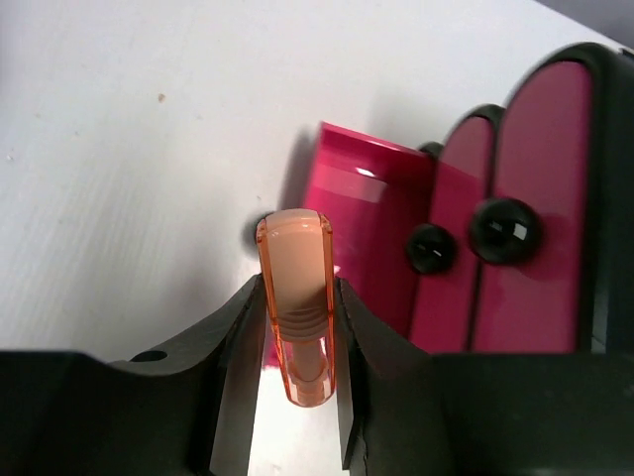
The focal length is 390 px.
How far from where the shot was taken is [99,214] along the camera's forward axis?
26.0 cm

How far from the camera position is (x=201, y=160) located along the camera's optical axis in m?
0.286

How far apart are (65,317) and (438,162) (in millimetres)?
272

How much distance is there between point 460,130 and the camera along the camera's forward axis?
252mm

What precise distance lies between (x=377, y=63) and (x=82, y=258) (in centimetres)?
28.5

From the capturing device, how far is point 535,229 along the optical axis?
6.21 inches

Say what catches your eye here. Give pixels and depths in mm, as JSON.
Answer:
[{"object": "orange marker", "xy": [295, 268], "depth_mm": 135}, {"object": "open pink drawer", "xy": [357, 188], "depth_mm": 316}]

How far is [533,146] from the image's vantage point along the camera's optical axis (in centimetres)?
18.1

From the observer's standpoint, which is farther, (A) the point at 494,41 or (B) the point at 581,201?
(A) the point at 494,41

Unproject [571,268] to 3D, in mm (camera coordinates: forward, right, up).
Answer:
(145, 96, -9)

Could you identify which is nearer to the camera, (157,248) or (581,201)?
(581,201)

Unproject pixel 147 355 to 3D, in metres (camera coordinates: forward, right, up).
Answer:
(0.077, -0.034, -0.022)

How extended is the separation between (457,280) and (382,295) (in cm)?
9.6

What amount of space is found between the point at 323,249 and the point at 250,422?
5.9 cm

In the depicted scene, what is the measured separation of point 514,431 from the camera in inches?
1.18

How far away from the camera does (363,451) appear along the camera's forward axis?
0.235 feet

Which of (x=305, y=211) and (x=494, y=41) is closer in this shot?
(x=305, y=211)

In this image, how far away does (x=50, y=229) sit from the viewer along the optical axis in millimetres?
250
